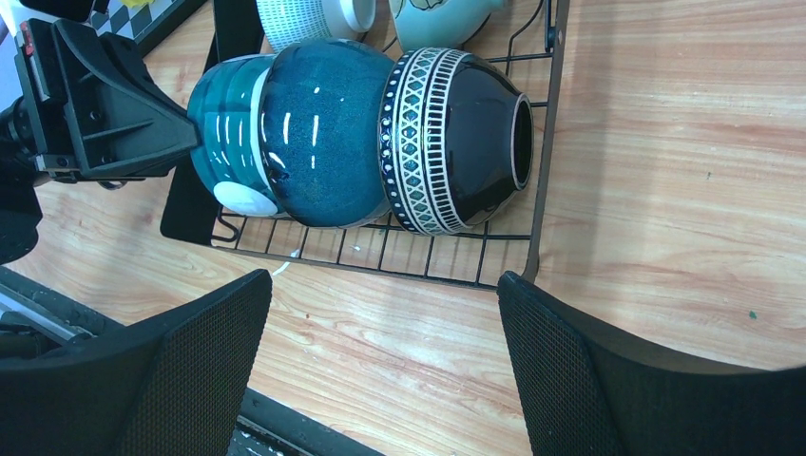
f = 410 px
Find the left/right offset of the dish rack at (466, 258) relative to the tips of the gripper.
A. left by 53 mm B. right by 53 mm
B
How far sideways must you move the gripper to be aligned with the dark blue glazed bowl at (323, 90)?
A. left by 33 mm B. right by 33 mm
A
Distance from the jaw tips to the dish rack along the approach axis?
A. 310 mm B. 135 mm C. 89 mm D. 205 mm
C
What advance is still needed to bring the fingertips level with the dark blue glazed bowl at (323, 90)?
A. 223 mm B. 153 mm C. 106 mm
C
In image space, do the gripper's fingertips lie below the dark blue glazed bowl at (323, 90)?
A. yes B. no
A
